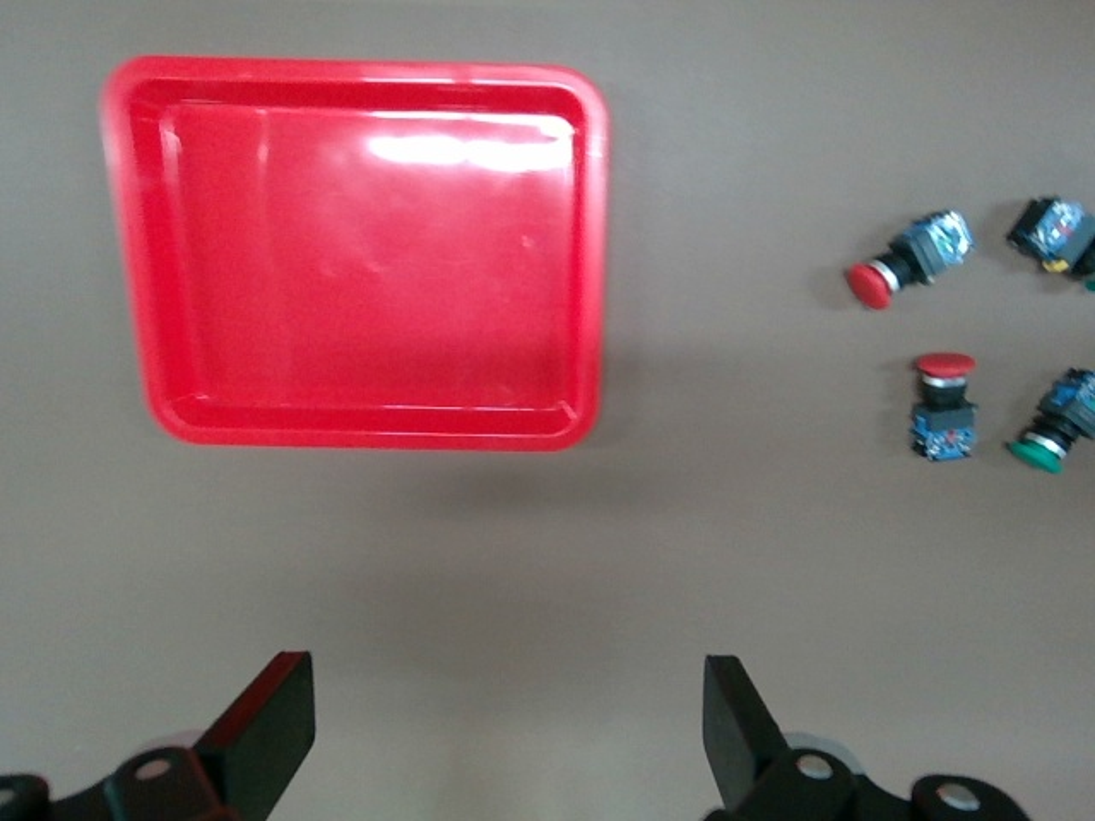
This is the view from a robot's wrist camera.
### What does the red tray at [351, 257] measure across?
That'd be about 33.2 centimeters.

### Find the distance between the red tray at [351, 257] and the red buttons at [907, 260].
Roughly 40.0 centimeters in a straight line.

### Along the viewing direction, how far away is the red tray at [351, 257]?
It's about 48.3 centimeters away.

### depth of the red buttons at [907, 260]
I'd estimate 46.9 centimeters.

